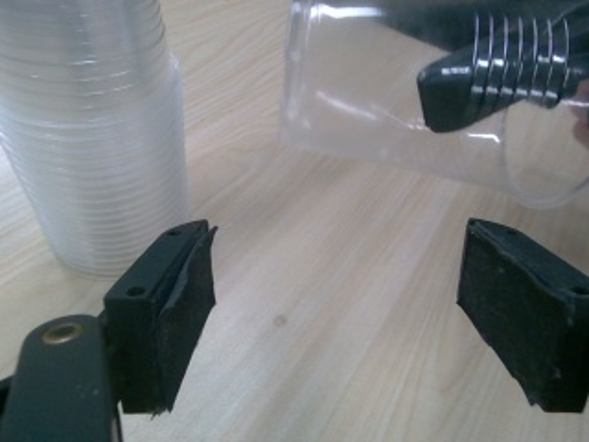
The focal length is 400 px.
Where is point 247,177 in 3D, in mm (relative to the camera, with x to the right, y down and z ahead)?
(-31, -28, 264)

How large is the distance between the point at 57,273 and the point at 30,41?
0.117m

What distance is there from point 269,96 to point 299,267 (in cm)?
17.3

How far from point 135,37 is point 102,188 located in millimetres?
59

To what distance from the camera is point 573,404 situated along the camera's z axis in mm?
72

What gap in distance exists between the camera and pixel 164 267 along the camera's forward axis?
78mm

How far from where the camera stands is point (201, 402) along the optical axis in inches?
6.59

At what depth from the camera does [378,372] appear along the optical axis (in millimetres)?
188

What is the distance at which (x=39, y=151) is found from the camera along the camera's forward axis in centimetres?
14.5

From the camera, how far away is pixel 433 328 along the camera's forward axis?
20.9 centimetres

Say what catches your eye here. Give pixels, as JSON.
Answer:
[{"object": "held cup", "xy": [424, 102]}]

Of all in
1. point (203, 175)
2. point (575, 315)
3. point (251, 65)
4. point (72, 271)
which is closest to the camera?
point (575, 315)

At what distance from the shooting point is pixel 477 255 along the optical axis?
95 mm

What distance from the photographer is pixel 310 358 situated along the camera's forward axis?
18.8 centimetres

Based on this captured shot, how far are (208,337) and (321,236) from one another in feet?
0.293

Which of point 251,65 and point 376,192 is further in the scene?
point 251,65

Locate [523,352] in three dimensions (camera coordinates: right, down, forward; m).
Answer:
(0.046, 0.026, 0.079)

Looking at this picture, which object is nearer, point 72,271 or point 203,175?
point 72,271
